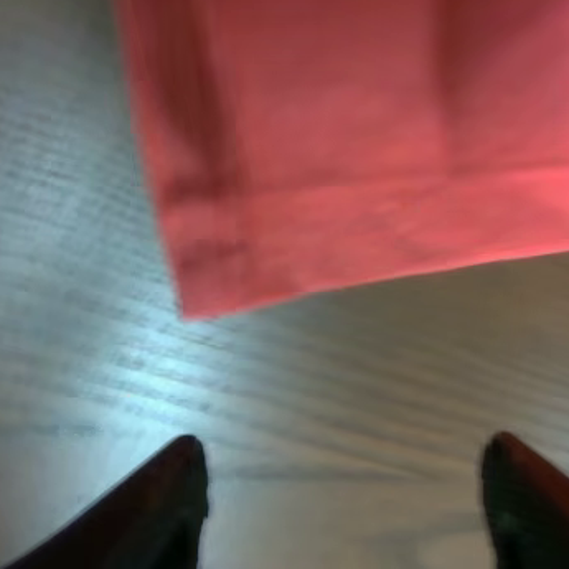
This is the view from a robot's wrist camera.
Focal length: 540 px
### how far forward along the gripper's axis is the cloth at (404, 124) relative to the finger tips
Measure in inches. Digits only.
3

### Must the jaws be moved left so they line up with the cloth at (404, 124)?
nope

